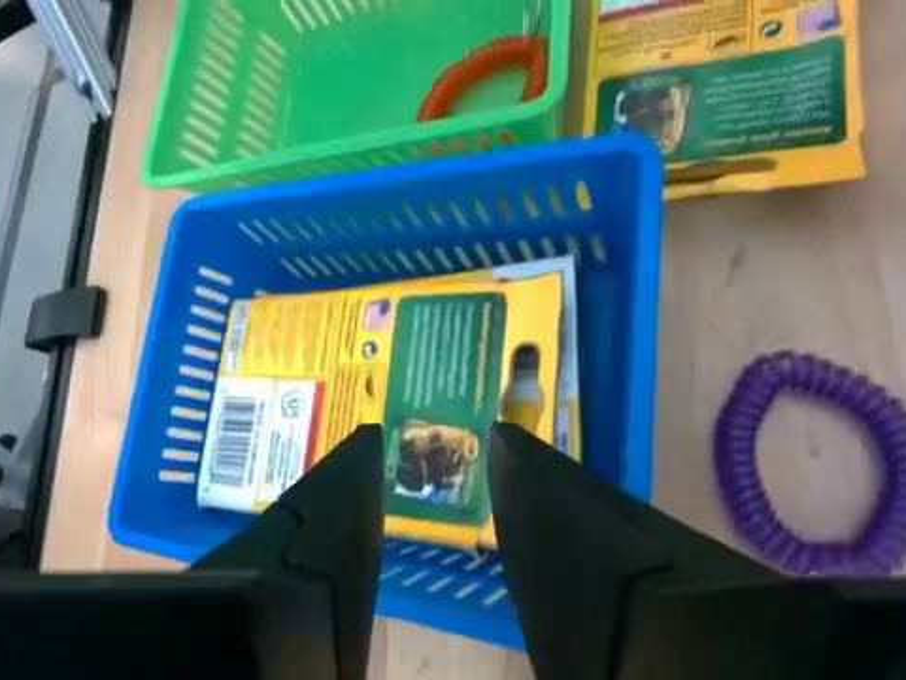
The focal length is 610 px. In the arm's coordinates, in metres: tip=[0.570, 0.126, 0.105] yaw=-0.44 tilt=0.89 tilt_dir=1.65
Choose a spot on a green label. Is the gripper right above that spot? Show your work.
Green label: at (399, 378)
Where the gripper would land: (564, 501)
Gap right in the image ≈ -0.031 m
Gap up in the image ≈ 0.032 m
Image right, in the arm's axes = (cos(yaw), sin(yaw)) = (cos(-0.44), sin(-0.44)) = (0.905, -0.426)
Image up, in the arm's axes = (-sin(yaw), cos(yaw)) = (0.426, 0.905)
Move = gap right · image right + gap up · image up = -0.031 · (0.905, -0.426) + 0.032 · (0.426, 0.905) = (-0.014, 0.042) m
Goal = tip + move = (0.570, 0.126) + (-0.014, 0.042) = (0.556, 0.168) m
Distance to move = √((-0.014)² + 0.042²) = 0.044 m
Lined up (within 0.02 m)? 0.044 ≥ 0.02, so no
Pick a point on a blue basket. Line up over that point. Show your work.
Blue basket: at (610, 189)
Where the gripper would land: (564, 501)
Gap right in the image ≈ 0.032 m
Gap up in the image ≈ 0.067 m
Image right, in the arm's axes = (cos(yaw), sin(yaw)) = (cos(-0.44), sin(-0.44)) = (0.905, -0.426)
Image up, in the arm's axes = (-sin(yaw), cos(yaw)) = (0.426, 0.905)
Move = gap right · image right + gap up · image up = 0.032 · (0.905, -0.426) + 0.067 · (0.426, 0.905) = (0.058, 0.047) m
Goal = tip + move = (0.570, 0.126) + (0.058, 0.047) = (0.628, 0.173) m
Distance to move = √(0.058² + 0.047²) = 0.075 m
Lined up before the move (within 0.02 m)? 0.075 ≥ 0.02, so no
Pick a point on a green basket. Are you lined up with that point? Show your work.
Green basket: at (212, 114)
Where the gripper would land: (564, 501)
Gap right in the image ≈ -0.108 m
Gap up in the image ≈ 0.152 m
Image right, in the arm's axes = (cos(yaw), sin(yaw)) = (cos(-0.44), sin(-0.44)) = (0.905, -0.426)
Image up, in the arm's axes = (-sin(yaw), cos(yaw)) = (0.426, 0.905)
Move = gap right · image right + gap up · image up = -0.108 · (0.905, -0.426) + 0.152 · (0.426, 0.905) = (-0.033, 0.184) m
Goal = tip + move = (0.570, 0.126) + (-0.033, 0.184) = (0.537, 0.310) m
Distance to move = √((-0.033)² + 0.184²) = 0.187 m
Lined up (within 0.02 m)? 0.187 ≥ 0.02, so no
